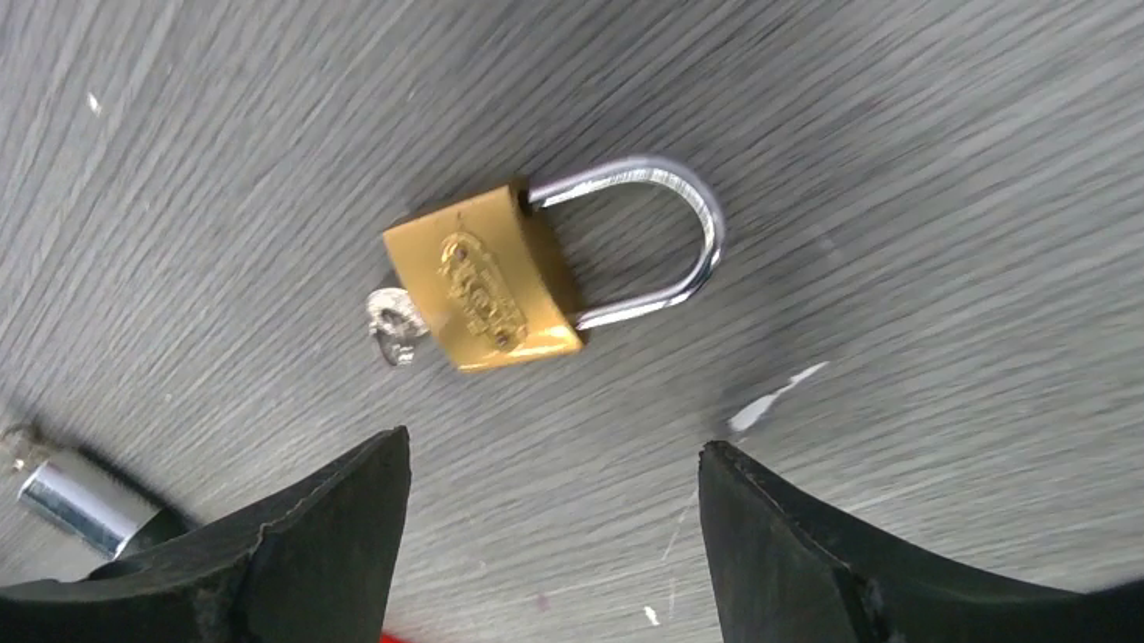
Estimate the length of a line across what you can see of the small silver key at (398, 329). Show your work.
Actual size ~ 1.9 cm
Edge pixels: (377, 290), (413, 358)
Size in the image = sqrt((413 - 377)**2 + (358 - 290)**2) = 77 px
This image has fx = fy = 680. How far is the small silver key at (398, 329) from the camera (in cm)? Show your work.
Depth = focal length * actual size / size in the image = 680 * 1.9 / 77 = 16.8 cm
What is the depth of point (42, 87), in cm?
15.4
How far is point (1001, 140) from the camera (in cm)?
10.3
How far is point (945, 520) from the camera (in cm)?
14.8
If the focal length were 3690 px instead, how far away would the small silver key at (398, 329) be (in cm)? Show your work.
Depth = focal length * actual size / size in the image = 3690 * 1.9 / 77 = 91.1 cm
